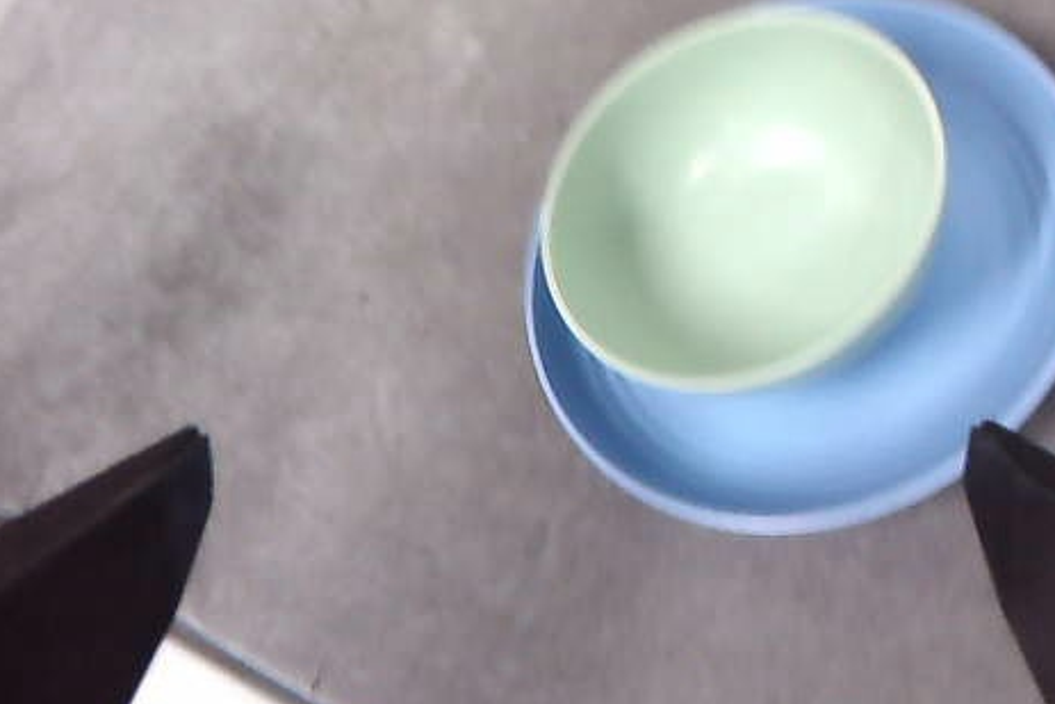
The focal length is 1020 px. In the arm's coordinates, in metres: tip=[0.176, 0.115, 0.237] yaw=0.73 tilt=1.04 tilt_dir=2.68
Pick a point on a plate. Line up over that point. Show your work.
Plate: pixel (851, 443)
Where the gripper would land: (1012, 687)
Gap right in the image ≈ -0.033 m
Gap up in the image ≈ 0.071 m
Image right, in the arm's axes = (cos(yaw), sin(yaw)) = (cos(0.73), sin(0.73)) = (0.745, 0.667)
Image up, in the arm's axes = (-sin(yaw), cos(yaw)) = (-0.667, 0.745)
Move = gap right · image right + gap up · image up = -0.033 · (0.745, 0.667) + 0.071 · (-0.667, 0.745) = (-0.072, 0.031) m
New position = tip + move = (0.176, 0.115) + (-0.072, 0.031) = (0.104, 0.146) m
Length of the move = √((-0.072)² + 0.031²) = 0.078 m
Lined up before the move (within 0.02 m)? 0.078 ≥ 0.02, so no
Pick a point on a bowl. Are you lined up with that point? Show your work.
Bowl: pixel (743, 197)
Where the gripper would land: (1012, 687)
Gap right in the image ≈ -0.060 m
Gap up in the image ≈ 0.172 m
Image right, in the arm's axes = (cos(yaw), sin(yaw)) = (cos(0.73), sin(0.73)) = (0.745, 0.667)
Image up, in the arm's axes = (-sin(yaw), cos(yaw)) = (-0.667, 0.745)
Move = gap right · image right + gap up · image up = -0.060 · (0.745, 0.667) + 0.172 · (-0.667, 0.745) = (-0.159, 0.088) m
New position = tip + move = (0.176, 0.115) + (-0.159, 0.088) = (0.017, 0.203) m
Length of the move = √((-0.159)² + 0.088²) = 0.182 m
Lined up (within 0.02 m)? 0.182 ≥ 0.02, so no
